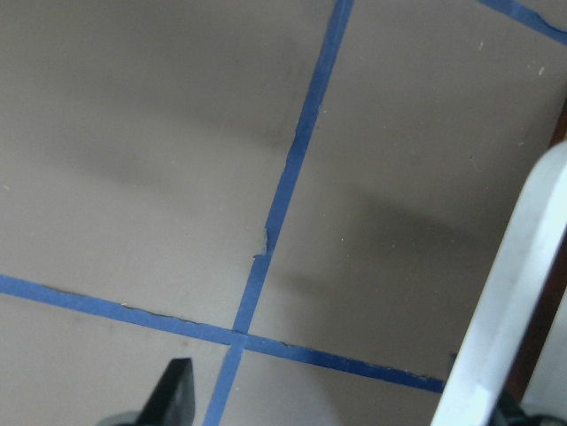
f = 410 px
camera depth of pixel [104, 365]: 23.8 cm
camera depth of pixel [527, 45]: 25.6 cm
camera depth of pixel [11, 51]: 20.5 cm
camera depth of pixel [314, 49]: 23.3 cm
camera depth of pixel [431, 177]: 25.8 cm
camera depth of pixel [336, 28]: 23.3 cm
